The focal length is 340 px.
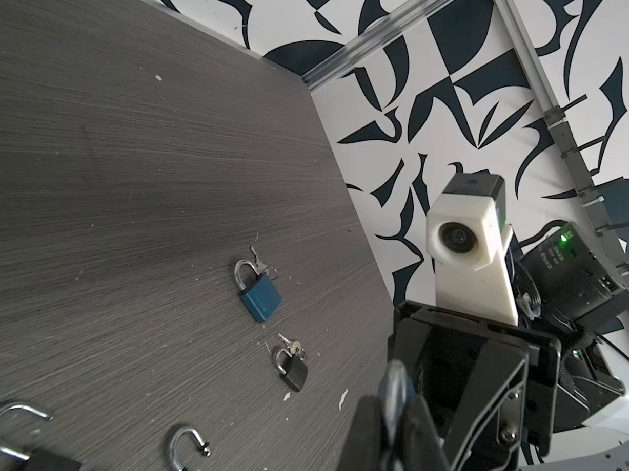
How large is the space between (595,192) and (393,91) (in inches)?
18.22

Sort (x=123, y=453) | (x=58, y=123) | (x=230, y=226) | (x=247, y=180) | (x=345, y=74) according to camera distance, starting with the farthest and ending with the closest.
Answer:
(x=345, y=74), (x=247, y=180), (x=230, y=226), (x=58, y=123), (x=123, y=453)

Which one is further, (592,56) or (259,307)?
(592,56)

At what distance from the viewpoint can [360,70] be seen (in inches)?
31.22

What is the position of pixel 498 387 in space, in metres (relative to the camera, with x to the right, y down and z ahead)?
(0.089, 0.069, 0.154)

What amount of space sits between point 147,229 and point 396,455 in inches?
13.78

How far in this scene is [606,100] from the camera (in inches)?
21.21

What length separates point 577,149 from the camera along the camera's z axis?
54.8 cm

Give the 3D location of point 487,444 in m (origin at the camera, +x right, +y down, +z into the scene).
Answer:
(0.089, 0.101, 0.166)

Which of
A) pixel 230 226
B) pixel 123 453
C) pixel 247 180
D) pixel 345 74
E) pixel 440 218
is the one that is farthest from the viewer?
pixel 345 74

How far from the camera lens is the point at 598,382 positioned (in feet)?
0.792

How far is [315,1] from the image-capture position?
62.7 cm

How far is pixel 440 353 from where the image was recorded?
0.621ft

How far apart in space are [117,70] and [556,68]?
0.705 m

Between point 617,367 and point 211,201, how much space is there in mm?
455

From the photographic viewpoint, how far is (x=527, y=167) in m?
0.626

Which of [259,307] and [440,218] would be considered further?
[259,307]

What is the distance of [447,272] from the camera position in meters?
0.191

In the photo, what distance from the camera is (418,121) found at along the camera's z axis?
28.89 inches

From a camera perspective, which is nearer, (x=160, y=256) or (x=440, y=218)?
(x=440, y=218)

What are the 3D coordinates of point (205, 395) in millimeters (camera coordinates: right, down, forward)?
(-96, 140, 358)

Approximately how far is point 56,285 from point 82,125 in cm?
14.4

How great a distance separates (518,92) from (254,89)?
510 mm
